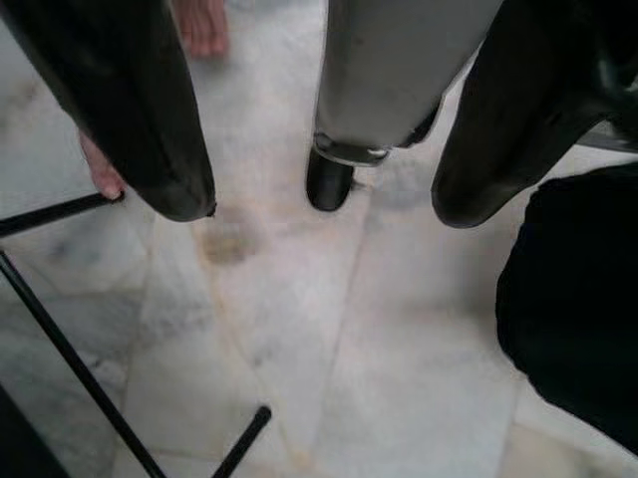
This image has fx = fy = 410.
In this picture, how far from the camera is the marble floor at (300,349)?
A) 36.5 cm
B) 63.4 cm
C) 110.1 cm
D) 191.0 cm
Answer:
B
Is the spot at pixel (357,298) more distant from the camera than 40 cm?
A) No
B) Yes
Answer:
B
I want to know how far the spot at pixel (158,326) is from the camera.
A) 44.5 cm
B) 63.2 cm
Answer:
B
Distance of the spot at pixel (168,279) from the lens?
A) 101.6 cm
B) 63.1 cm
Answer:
B
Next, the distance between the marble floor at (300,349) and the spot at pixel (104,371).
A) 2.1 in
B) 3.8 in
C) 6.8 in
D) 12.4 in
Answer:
D
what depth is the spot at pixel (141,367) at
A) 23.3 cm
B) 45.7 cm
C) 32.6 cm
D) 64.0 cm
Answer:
D
